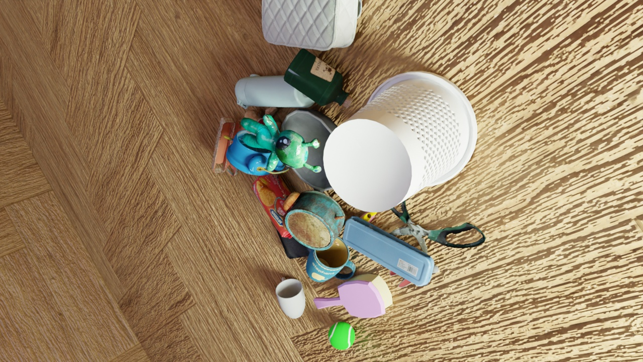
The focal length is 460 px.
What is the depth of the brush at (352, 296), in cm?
106.4
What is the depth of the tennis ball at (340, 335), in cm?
112.3
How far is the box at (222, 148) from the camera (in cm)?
118.3
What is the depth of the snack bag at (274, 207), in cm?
108.6
